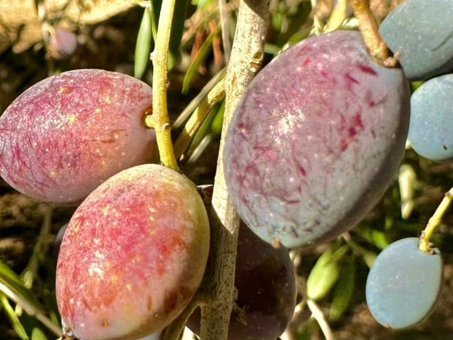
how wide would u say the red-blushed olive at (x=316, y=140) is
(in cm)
About 2.0 centimeters across.
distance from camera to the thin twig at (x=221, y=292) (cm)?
The depth is 16.8 centimeters.
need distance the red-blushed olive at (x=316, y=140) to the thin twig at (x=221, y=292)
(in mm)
I get 31 millimeters.
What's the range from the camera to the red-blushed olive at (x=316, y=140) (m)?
Approximately 0.147 meters.
